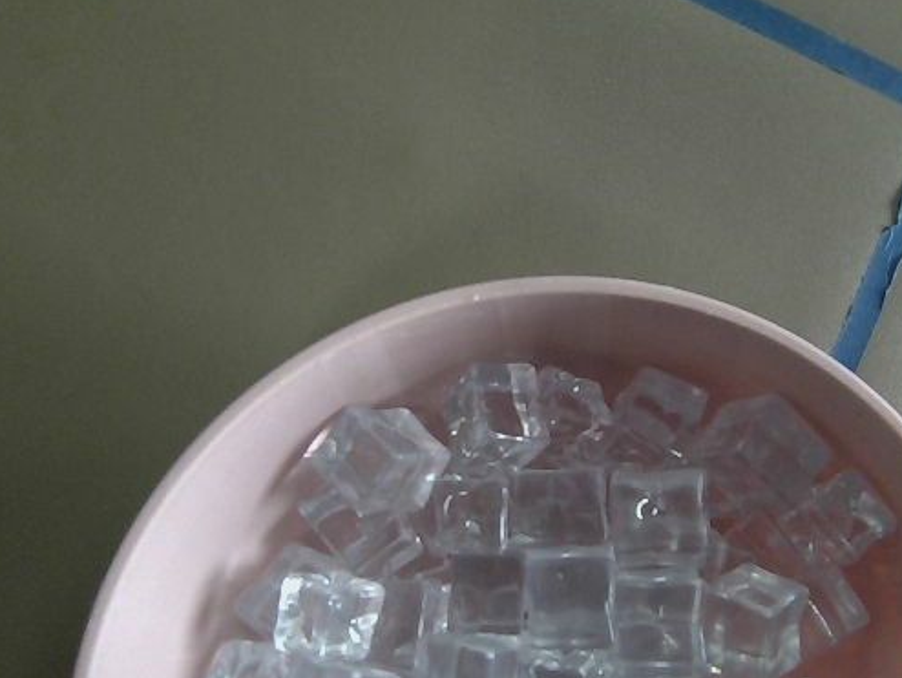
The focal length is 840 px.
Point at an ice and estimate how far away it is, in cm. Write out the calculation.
Location: (375, 455)
Edges: (338, 416), (424, 502)
Span in pixels = √((424 - 338)² + (502 - 416)²) = 122 px
Actual span ≈ 3.0 cm
Distance = focal length × actual span / span in pixels = 840 × 3.0 / 122 = 20.7 cm
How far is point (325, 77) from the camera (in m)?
0.268
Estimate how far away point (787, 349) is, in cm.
18.0
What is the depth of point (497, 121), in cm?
27.3
